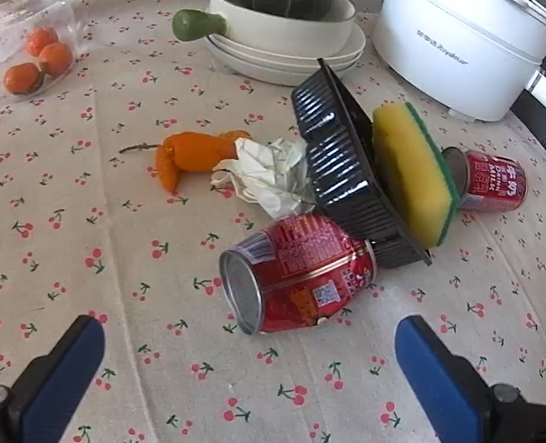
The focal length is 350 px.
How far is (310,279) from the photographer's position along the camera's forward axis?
0.204 meters

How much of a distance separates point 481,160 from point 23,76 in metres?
0.426

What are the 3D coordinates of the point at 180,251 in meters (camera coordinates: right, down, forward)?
(-0.060, 0.020, 0.226)

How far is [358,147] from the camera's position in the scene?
0.533ft

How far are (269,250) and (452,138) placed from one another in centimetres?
27.6

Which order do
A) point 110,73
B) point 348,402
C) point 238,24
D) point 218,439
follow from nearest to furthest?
point 218,439 → point 348,402 → point 238,24 → point 110,73

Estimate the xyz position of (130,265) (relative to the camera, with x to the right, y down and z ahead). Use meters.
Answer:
(-0.091, 0.029, 0.213)

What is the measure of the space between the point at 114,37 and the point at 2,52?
0.449 ft

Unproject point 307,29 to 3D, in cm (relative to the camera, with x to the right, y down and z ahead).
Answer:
(3.3, -16.7, 27.6)

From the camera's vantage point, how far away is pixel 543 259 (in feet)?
0.908

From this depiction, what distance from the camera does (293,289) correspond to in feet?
0.641

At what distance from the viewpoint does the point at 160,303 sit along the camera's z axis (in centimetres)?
20.4

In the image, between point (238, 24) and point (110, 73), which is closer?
point (238, 24)

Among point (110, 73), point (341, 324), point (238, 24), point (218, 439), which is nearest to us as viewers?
point (218, 439)

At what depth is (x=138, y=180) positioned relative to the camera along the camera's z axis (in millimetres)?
248

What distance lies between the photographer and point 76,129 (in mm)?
265

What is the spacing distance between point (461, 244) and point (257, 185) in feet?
0.596

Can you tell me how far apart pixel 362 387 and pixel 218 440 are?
0.092 metres

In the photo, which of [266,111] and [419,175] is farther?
[266,111]

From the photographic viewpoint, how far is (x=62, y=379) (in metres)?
0.075

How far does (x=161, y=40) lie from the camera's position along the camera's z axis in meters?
0.355

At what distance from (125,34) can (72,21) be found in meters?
0.074

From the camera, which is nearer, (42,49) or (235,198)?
(235,198)
